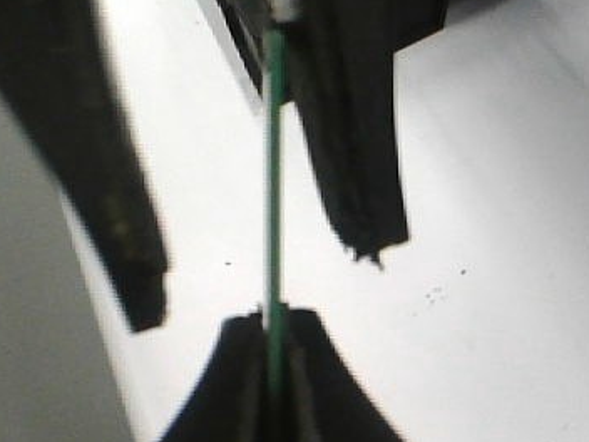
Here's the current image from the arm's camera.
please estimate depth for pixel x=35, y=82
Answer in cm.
10.4 cm
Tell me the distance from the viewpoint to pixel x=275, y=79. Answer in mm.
111 mm
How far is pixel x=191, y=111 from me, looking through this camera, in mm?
394 mm
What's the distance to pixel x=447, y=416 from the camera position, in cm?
30.0 cm
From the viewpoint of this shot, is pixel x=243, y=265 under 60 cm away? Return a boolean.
true
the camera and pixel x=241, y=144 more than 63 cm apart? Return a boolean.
false
